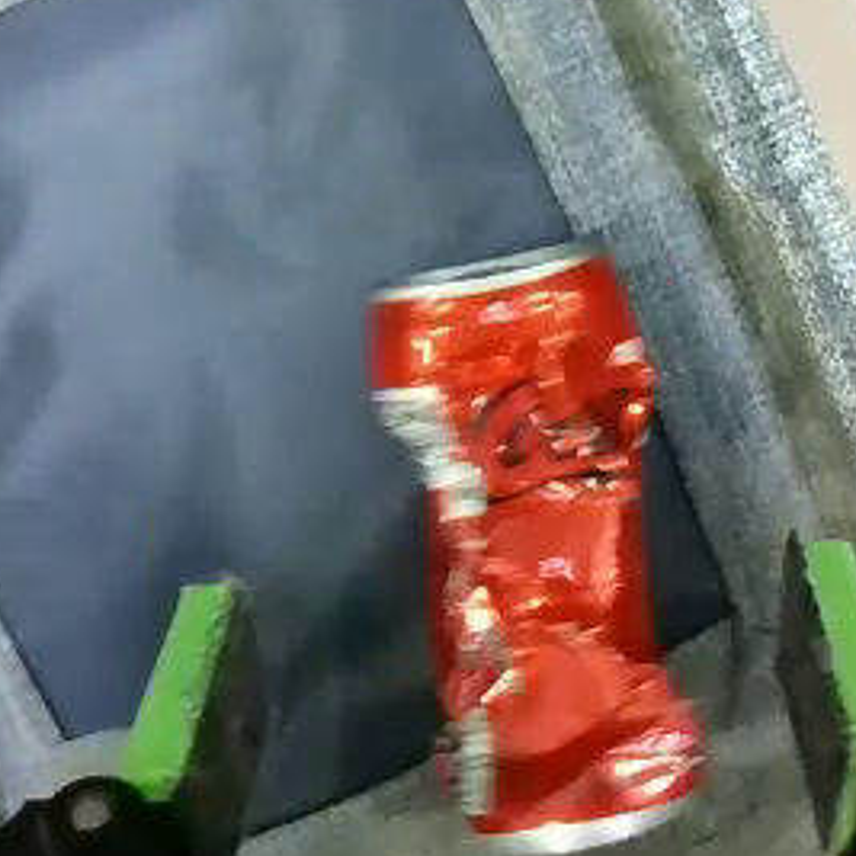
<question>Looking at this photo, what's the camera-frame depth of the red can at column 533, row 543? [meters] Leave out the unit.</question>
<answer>0.219</answer>
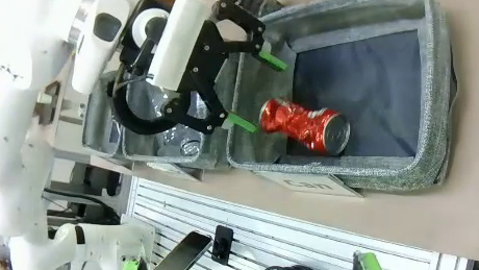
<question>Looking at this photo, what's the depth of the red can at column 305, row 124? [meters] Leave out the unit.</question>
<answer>0.457</answer>
